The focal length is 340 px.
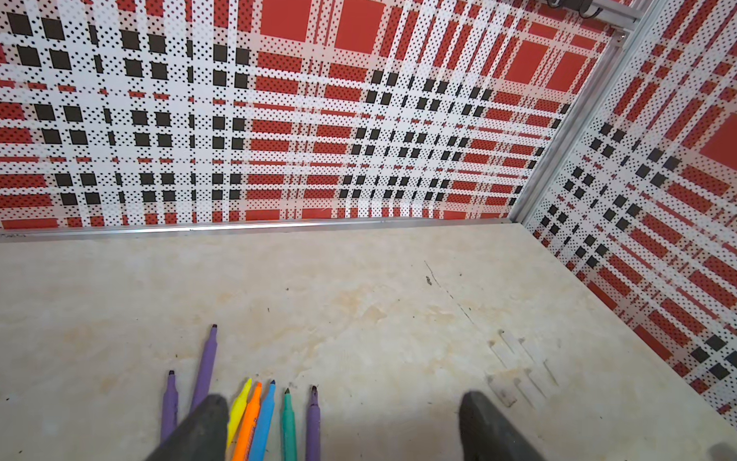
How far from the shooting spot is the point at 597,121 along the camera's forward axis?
0.789 m

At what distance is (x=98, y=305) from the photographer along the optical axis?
1.361ft

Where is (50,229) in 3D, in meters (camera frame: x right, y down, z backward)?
(-0.496, -0.001, -0.489)

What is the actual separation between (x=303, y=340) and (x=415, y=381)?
16.2 centimetres

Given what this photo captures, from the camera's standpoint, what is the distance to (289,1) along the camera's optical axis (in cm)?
45.1

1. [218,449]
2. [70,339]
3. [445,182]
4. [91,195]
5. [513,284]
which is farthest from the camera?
[445,182]

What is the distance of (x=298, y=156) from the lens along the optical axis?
616 millimetres

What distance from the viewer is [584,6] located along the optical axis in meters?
0.606

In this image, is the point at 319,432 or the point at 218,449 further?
the point at 319,432

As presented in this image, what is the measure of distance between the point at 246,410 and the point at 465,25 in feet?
2.055

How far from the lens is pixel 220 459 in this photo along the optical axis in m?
0.089

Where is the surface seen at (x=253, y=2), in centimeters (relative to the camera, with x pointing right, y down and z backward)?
(-15.4, -28.5, -43.4)

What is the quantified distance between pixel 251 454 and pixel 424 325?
0.306 m

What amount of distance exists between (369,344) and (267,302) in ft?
0.524

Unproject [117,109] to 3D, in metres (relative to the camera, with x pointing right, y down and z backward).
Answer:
(-0.355, -0.159, -0.447)

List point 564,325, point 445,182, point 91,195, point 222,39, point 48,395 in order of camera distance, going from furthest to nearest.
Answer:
point 445,182 → point 564,325 → point 91,195 → point 222,39 → point 48,395

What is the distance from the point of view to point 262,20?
17.81 inches

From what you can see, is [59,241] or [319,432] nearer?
[319,432]

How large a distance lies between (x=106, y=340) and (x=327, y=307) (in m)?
0.286

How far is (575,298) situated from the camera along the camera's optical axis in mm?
730

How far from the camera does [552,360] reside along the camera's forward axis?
22.81 inches

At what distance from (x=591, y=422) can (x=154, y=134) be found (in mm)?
744
